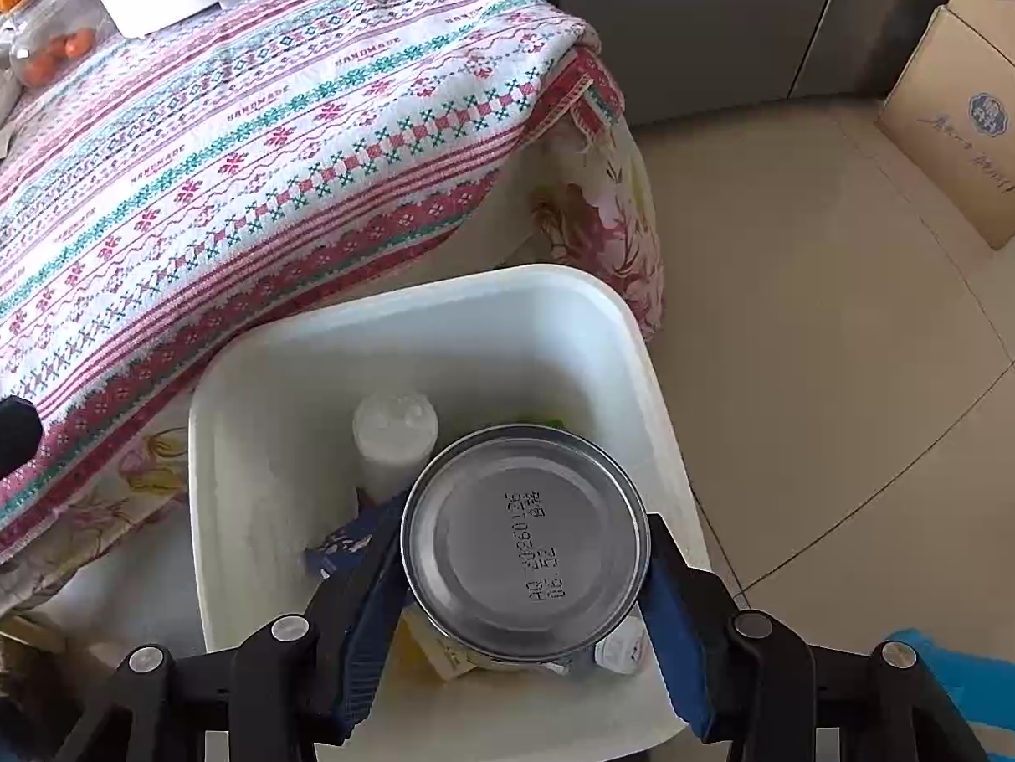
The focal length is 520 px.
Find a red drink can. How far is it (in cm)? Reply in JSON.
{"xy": [525, 546], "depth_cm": 10.0}
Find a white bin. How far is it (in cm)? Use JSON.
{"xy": [428, 312], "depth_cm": 24.6}
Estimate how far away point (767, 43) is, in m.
0.49
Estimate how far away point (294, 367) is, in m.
0.26
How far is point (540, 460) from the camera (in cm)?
11.0
